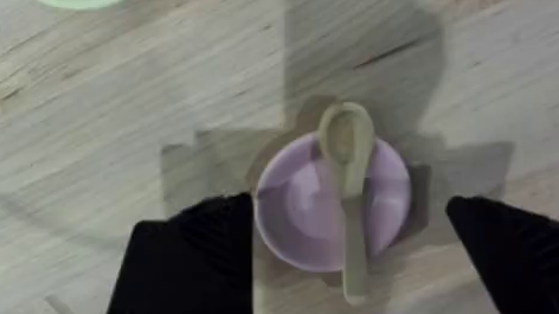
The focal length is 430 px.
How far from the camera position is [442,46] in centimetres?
21.0

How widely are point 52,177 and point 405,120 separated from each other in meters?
0.18

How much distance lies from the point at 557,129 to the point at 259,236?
164mm

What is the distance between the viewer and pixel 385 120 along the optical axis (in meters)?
0.22

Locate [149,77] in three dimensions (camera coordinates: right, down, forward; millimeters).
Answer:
(-60, -37, 198)

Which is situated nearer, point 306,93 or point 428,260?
point 306,93

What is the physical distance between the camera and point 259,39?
19.9 cm

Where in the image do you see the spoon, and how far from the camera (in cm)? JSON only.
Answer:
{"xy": [351, 202], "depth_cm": 21.5}

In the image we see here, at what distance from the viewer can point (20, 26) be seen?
0.18m

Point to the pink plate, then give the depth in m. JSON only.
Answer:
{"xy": [296, 216], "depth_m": 0.226}

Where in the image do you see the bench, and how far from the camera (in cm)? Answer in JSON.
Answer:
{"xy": [57, 173], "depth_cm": 20.7}

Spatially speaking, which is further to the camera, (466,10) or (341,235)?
(341,235)

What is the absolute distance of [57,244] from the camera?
22.0 cm

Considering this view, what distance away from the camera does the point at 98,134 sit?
0.668 ft

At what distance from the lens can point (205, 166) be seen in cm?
21.5

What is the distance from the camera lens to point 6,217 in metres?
0.21

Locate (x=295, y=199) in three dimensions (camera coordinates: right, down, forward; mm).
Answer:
(8, 22, 223)

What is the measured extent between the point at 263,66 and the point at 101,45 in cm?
7.3

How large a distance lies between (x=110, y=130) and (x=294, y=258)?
113 millimetres
